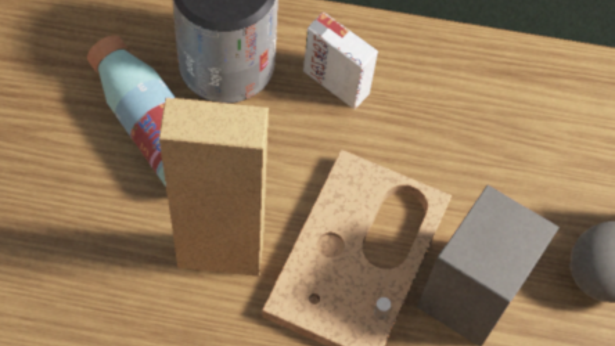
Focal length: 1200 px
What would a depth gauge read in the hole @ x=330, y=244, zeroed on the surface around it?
about 6 mm
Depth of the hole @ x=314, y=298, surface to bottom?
about 7 mm
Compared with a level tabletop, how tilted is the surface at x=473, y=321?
about 90 degrees
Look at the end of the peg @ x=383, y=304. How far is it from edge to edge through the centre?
about 10 mm
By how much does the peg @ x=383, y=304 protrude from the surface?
about 20 mm
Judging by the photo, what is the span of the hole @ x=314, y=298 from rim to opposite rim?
about 8 mm
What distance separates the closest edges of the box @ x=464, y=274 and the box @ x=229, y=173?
about 114 mm
